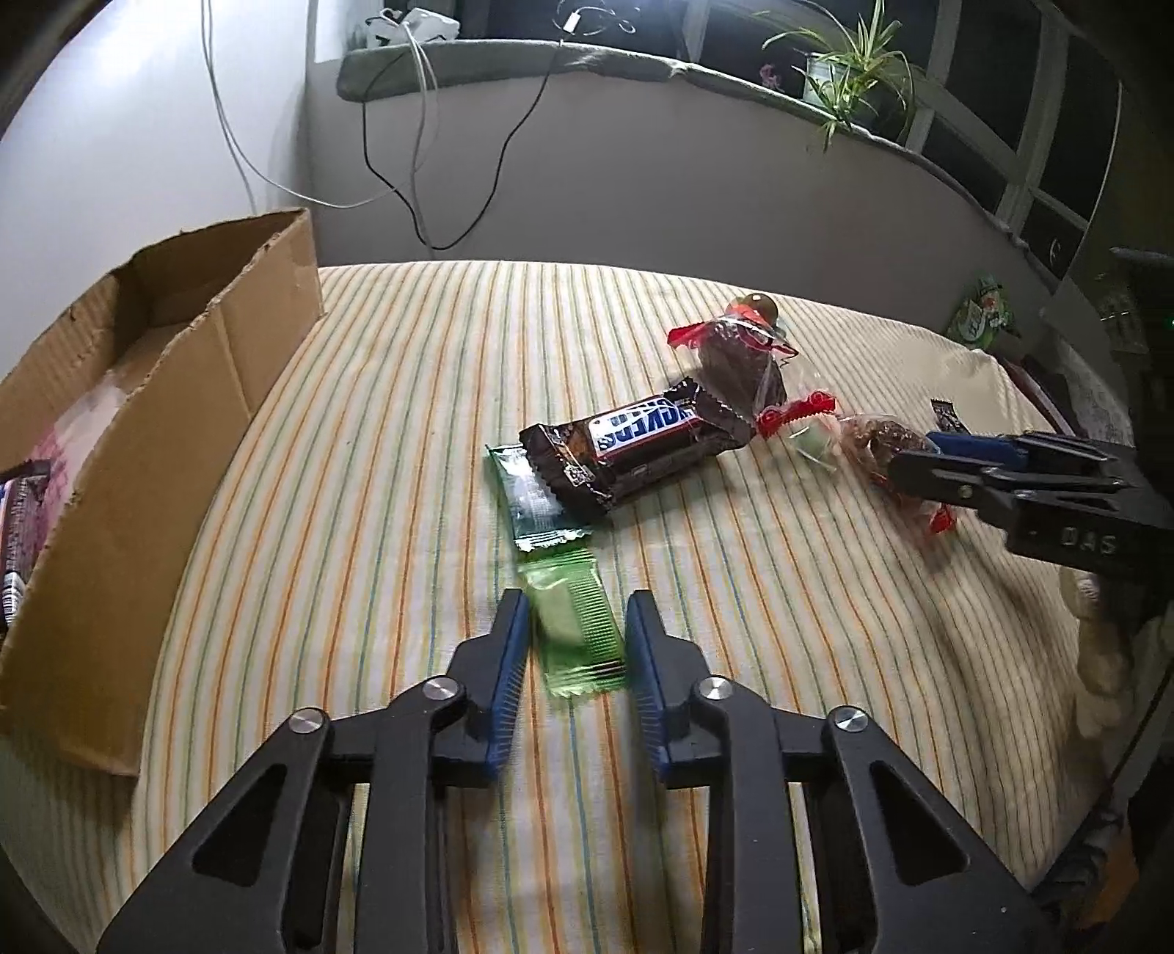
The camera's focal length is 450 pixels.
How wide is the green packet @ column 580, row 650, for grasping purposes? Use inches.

0.8

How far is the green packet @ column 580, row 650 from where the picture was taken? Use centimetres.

11.5

